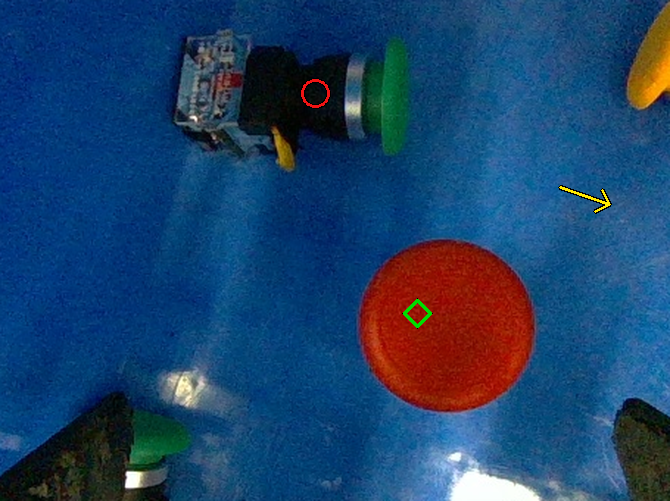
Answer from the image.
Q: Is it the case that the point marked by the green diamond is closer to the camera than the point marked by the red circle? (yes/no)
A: yes
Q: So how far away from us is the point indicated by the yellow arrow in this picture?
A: Around 21.2 cm.
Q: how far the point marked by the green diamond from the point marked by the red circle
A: approx 9.9 cm
